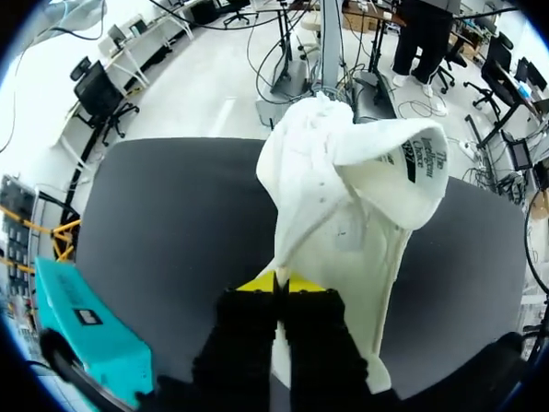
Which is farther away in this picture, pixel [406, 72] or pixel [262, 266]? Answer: Pixel [406, 72]
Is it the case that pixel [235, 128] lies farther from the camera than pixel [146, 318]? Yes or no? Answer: Yes
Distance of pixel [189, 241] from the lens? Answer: 276 millimetres
